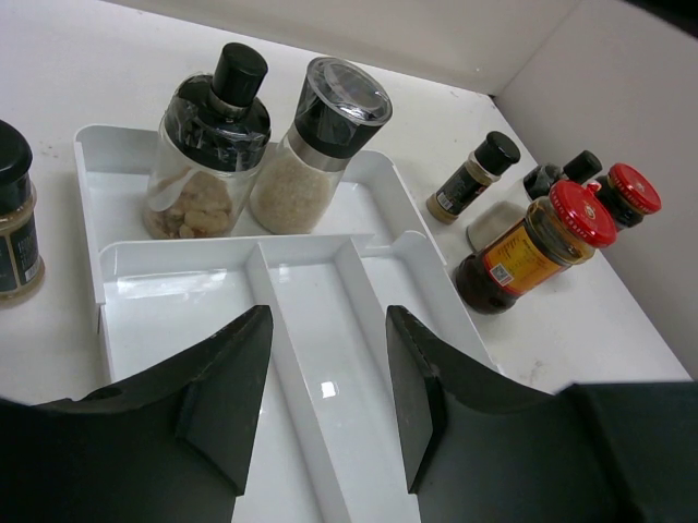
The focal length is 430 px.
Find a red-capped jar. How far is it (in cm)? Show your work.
Location: (628, 196)
Endpoints: (610, 169), (642, 219)
Apparent span = √((642 - 610)² + (219 - 169)²) = 59 px
Actual span ≈ 6.2 cm
Distance = focal length · actual span / apparent span = 430 · 6.2 / 59 = 45.2 cm
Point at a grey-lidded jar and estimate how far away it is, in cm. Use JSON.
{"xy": [345, 106], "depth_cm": 25.8}
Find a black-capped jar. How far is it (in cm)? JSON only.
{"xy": [20, 260], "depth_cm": 21.5}
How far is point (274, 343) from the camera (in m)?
0.287
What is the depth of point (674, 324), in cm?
60.5
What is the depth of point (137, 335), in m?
0.258
